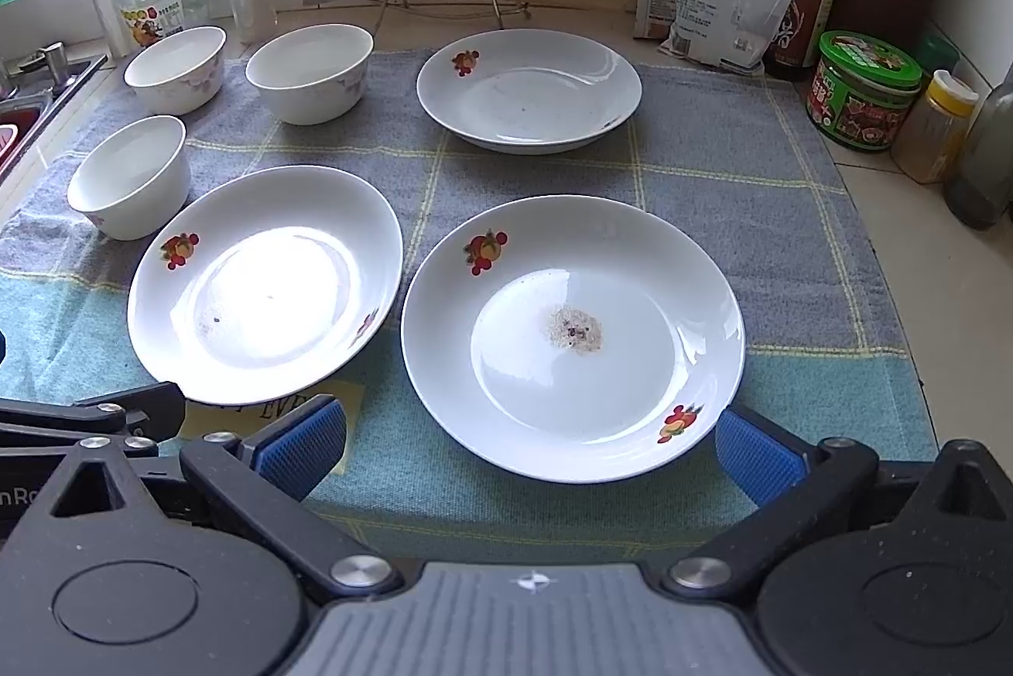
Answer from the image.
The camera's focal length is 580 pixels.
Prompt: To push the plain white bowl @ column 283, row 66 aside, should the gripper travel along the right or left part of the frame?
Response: left

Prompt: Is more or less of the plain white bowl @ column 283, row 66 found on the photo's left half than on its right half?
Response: more

